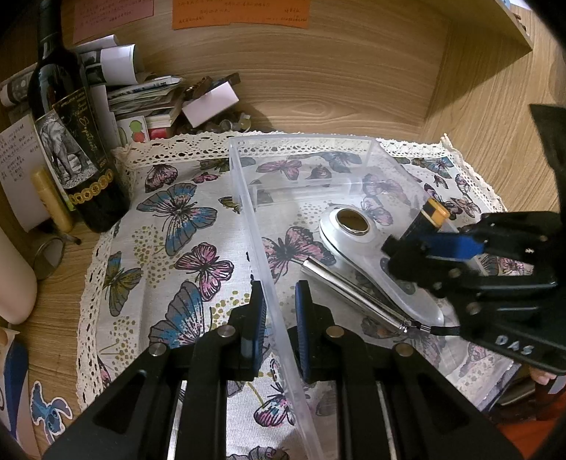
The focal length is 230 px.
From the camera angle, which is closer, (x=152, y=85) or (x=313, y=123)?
(x=152, y=85)

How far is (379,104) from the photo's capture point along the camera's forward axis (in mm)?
379

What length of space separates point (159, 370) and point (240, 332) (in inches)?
1.35

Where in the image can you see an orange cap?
[430,214]

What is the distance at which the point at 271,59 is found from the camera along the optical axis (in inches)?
11.23

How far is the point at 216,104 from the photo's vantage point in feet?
0.84

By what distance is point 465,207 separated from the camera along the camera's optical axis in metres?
0.29

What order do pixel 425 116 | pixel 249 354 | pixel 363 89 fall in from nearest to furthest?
pixel 249 354
pixel 363 89
pixel 425 116

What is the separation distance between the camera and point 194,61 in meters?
0.25

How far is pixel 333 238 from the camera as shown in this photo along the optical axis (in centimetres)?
18.4

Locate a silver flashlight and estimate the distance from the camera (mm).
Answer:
(349, 288), 167 mm

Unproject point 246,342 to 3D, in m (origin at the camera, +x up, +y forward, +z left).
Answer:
(-0.041, 0.074, 0.013)

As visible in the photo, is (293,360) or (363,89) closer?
(293,360)

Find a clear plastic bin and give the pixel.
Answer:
(301, 140)

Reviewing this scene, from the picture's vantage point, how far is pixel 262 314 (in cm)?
9.4

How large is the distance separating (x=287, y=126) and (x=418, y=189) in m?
0.28

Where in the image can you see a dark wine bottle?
(72, 151)

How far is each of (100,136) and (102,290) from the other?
15.6 centimetres

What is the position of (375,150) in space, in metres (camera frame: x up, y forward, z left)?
(0.089, 0.229, -0.103)

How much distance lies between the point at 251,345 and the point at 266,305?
1.13 inches

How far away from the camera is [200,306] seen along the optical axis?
161 millimetres
